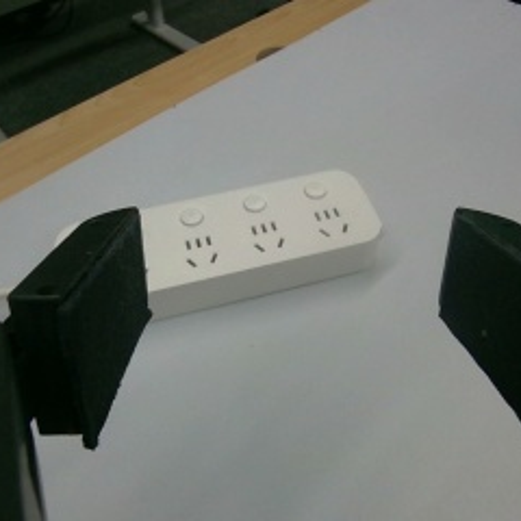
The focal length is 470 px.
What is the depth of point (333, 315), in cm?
29.7
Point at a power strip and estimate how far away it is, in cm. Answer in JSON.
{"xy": [255, 242], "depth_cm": 29.5}
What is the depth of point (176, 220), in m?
0.307
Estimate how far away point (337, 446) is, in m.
0.249
